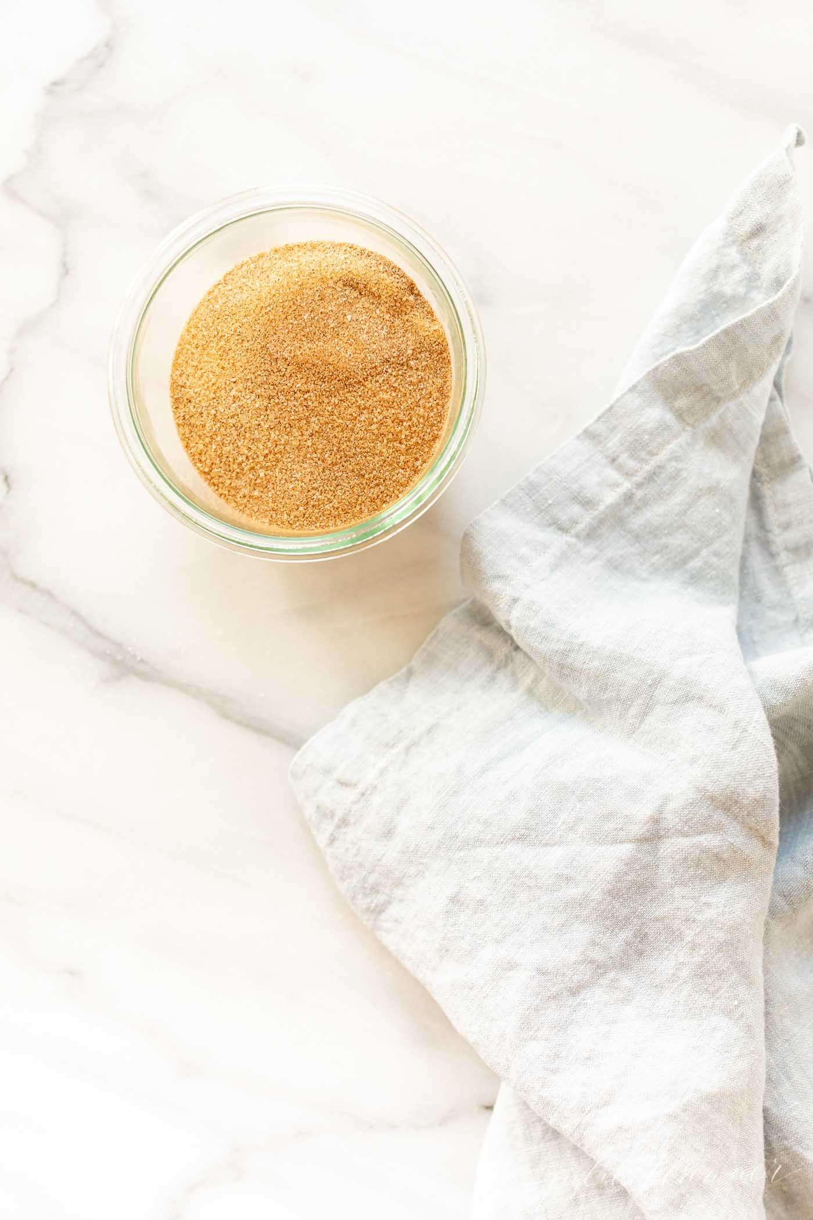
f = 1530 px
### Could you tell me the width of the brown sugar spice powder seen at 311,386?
85 mm

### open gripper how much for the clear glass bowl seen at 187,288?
112 mm

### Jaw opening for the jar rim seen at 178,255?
111 mm

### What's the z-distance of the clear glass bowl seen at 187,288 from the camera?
466 mm

